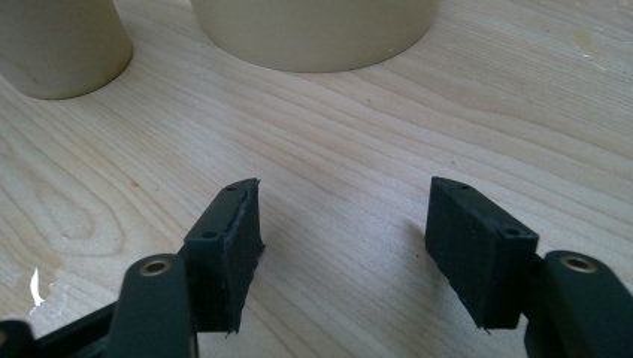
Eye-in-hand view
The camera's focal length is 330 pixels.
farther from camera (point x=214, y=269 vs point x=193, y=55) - Point x=193, y=55
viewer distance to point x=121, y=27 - 148mm
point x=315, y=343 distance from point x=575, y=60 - 173mm
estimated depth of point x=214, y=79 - 148mm
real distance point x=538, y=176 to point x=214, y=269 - 119mm
